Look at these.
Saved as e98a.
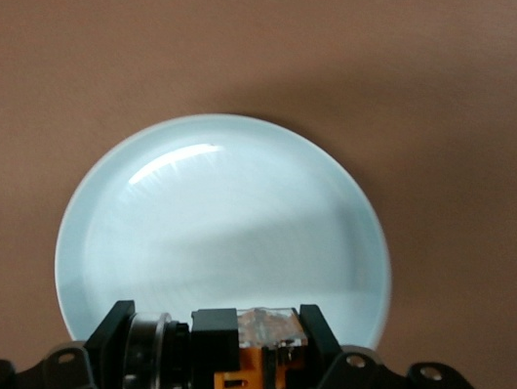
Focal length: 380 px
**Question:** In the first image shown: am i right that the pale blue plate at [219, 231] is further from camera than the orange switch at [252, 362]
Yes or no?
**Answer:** yes

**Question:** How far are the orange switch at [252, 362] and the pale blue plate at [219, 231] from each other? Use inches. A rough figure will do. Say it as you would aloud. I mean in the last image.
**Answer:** four inches

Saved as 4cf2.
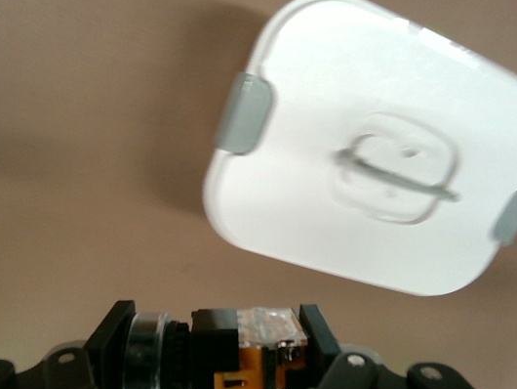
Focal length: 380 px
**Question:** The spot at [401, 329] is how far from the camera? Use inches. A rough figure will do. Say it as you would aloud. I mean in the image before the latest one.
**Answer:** nine inches

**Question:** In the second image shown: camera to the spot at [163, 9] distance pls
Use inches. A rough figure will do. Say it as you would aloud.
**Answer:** sixteen inches

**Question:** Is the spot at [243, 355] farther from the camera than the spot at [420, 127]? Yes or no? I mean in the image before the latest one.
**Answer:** no

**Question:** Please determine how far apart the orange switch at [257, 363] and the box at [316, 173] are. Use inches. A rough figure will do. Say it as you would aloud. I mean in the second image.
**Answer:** ten inches

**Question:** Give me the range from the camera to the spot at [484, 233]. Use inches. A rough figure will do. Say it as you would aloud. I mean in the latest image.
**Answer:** sixteen inches

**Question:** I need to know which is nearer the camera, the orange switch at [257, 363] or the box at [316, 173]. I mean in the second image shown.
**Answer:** the orange switch

